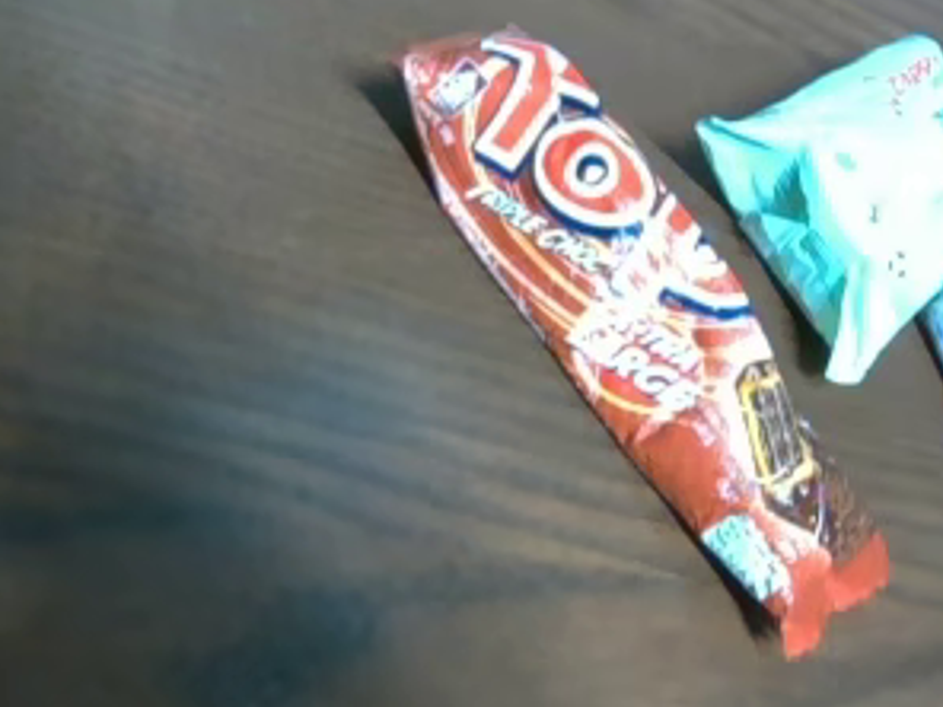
**Question:** The teal packet seen at [874, 186] should sit in the middle of the final image. Adding canvas is not allowed, only trimming: which side, right or left?
**Answer:** Left.

**Question:** With a barrier placed midway between the teal packet seen at [874, 186] and the red bar seen at [638, 326], which side of it in the image, left or right, would the arm reach to grab the red bar seen at [638, 326]?
**Answer:** Left.

**Question:** Which half of the photo could be discarded by mistake without losing the red bar seen at [638, 326], right or left?
**Answer:** Left.

